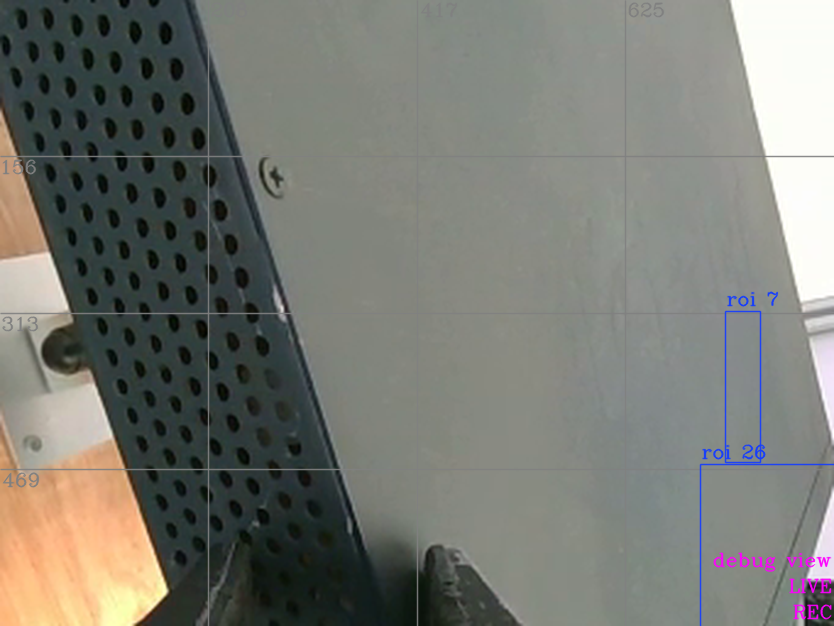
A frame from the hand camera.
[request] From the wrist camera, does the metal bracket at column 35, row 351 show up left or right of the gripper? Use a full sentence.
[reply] Aligning the TCP with the metal bracket at column 35, row 351 requires a shift to the left.
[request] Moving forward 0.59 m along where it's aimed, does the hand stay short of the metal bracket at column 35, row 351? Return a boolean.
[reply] false
